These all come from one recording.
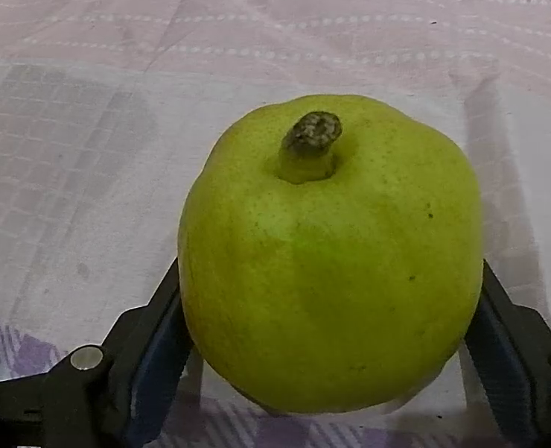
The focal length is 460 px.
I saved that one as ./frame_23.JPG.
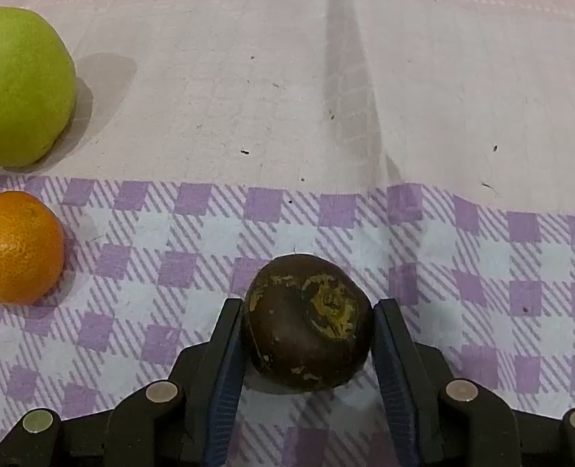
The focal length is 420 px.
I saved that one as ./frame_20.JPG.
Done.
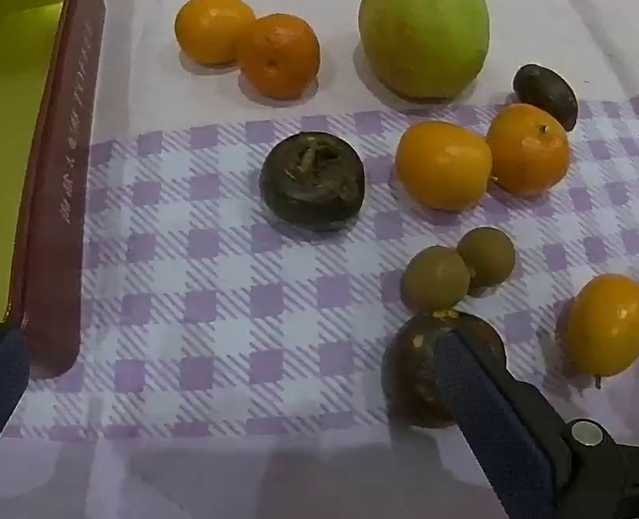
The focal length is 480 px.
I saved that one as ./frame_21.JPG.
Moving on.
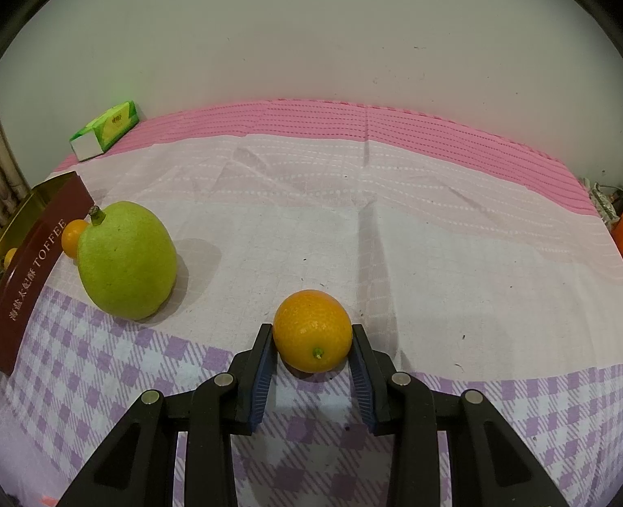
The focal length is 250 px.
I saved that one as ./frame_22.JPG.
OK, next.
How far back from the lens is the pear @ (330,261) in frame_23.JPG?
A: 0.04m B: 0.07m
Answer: B
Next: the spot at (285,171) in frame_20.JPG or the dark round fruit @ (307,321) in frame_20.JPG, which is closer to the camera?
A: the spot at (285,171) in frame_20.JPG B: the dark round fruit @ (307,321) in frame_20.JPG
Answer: B
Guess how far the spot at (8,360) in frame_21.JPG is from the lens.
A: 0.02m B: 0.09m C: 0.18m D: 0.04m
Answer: B
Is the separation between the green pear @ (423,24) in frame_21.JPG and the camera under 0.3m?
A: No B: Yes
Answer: B
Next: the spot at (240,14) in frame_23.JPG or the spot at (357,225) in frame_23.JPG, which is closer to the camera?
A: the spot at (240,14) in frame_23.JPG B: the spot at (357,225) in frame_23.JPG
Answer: B
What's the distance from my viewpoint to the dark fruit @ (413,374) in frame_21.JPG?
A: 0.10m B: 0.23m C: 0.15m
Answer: C
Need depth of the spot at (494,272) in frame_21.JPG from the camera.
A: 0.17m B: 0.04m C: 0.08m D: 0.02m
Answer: A
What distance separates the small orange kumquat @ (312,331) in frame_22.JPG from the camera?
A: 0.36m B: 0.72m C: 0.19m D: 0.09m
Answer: D
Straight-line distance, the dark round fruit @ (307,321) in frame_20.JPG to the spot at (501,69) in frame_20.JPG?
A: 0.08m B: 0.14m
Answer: B
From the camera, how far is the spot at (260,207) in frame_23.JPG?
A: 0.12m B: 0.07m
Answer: B
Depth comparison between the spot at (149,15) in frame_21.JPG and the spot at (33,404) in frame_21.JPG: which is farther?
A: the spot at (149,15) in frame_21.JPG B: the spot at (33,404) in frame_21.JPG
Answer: A
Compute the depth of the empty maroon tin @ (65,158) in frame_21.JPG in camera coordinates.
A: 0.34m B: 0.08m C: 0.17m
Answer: C
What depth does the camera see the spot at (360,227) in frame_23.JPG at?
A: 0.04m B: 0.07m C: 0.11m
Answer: B
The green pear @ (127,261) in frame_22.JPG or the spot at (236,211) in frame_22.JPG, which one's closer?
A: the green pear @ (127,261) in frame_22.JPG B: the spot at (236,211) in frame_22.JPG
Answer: A
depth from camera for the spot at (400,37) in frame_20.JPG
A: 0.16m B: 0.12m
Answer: A
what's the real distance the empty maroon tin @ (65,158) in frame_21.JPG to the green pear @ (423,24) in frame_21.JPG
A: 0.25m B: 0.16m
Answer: B
